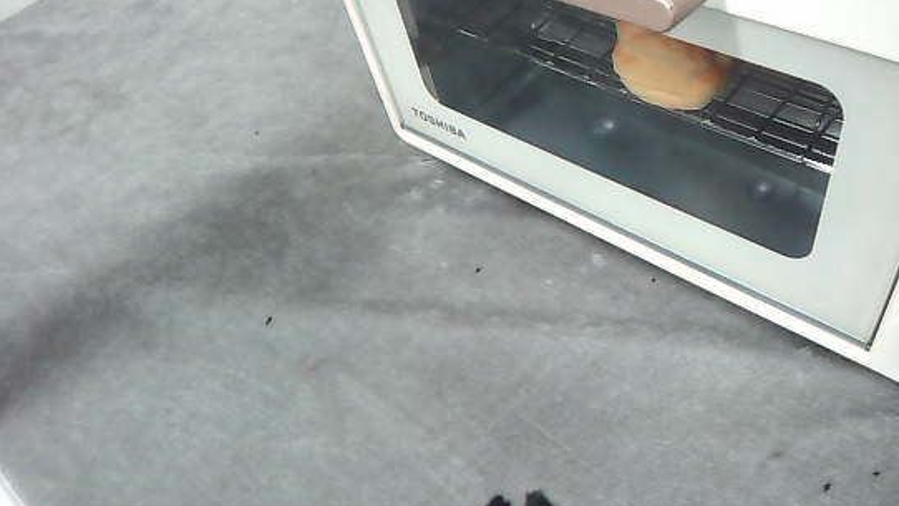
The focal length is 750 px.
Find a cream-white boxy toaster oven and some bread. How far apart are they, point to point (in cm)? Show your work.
Cream-white boxy toaster oven: pixel (642, 80), depth ≈ 32.6 cm
Bread: pixel (675, 75), depth ≈ 31.7 cm
Gap in the image plane ≈ 1.2 cm
Depth gap = 32.6 - 31.7 = 0.9 cm
Total distance = √(gap in the image plane² + depth gap²) = √(1.2² + 0.9²) = 1.5 cm
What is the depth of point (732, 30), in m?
0.249
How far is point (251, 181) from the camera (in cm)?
50.9
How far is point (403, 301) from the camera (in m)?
0.429
